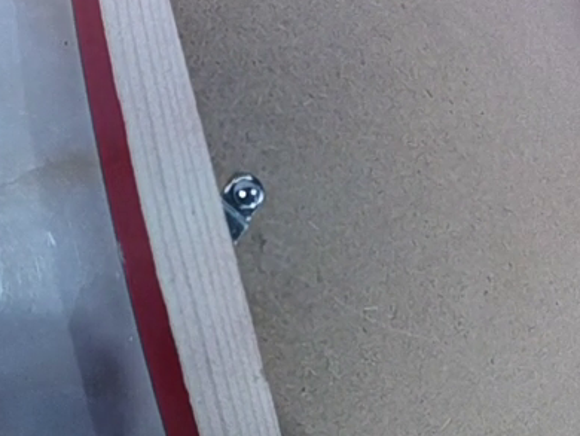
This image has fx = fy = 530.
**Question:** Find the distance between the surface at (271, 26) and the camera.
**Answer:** 0.126 meters

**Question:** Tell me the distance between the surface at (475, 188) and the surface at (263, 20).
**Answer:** 0.078 meters

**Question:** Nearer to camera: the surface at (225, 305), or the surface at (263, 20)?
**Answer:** the surface at (225, 305)

